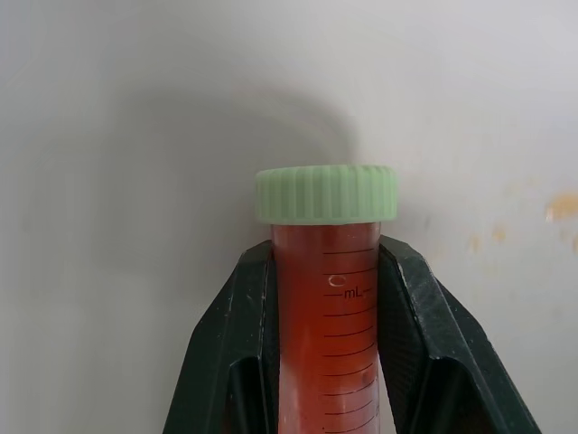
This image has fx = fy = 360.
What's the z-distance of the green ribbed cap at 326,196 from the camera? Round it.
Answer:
8 cm.
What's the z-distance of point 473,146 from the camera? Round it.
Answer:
10 cm.
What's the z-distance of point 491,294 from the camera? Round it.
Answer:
11 cm.
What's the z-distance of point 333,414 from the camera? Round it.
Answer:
8 cm.
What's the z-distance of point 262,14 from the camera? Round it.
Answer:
9 cm.
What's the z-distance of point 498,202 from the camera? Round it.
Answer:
11 cm.
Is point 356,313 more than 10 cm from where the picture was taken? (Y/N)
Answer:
N.
